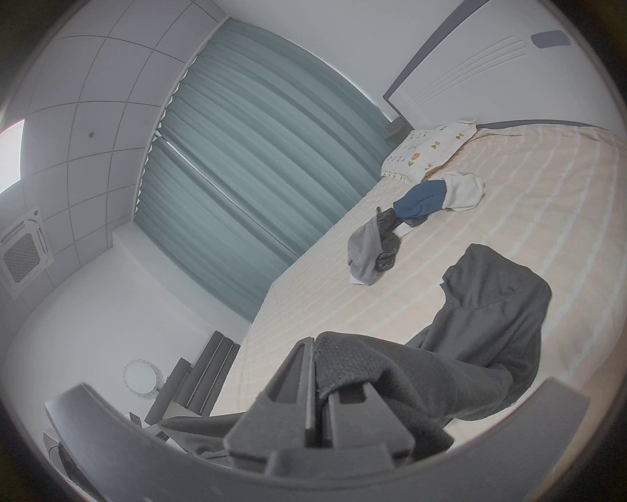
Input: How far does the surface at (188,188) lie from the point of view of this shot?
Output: Approximately 1.7 m
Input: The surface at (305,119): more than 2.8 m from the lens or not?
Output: No
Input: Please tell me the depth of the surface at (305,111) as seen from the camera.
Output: Approximately 1.3 m
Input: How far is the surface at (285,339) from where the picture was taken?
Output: Approximately 0.7 m
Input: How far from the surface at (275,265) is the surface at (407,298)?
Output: Approximately 1.8 m
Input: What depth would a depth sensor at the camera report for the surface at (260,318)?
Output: Approximately 1.3 m
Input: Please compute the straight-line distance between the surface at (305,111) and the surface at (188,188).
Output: Approximately 1.6 m
